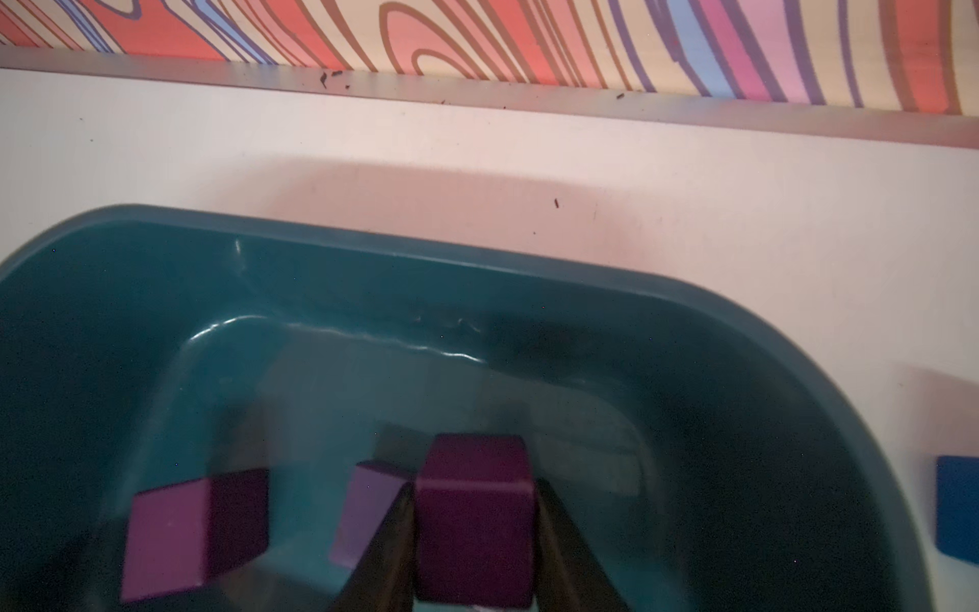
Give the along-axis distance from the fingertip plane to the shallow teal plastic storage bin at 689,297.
Roughly 0.008 metres.
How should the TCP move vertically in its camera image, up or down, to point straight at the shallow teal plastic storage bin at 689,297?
Up.
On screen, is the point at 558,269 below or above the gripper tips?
Above.
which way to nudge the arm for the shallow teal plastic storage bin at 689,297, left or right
Right.
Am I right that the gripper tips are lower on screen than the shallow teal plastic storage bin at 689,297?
Yes.
